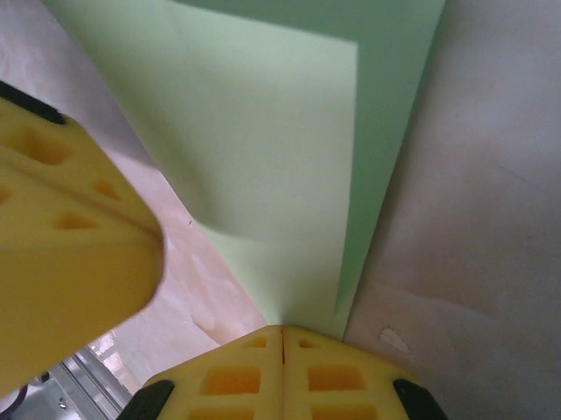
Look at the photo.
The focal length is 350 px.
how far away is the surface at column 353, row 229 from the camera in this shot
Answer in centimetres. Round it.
It's about 7 cm away.
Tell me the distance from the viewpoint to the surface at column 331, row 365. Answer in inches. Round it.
Approximately 3 in.
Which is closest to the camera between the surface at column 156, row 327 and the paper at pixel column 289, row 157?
That's the paper at pixel column 289, row 157.
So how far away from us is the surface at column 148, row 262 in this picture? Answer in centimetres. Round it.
About 6 cm.
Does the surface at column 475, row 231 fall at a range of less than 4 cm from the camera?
no
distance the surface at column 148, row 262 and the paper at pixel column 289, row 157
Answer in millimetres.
Somewhere around 32 mm.
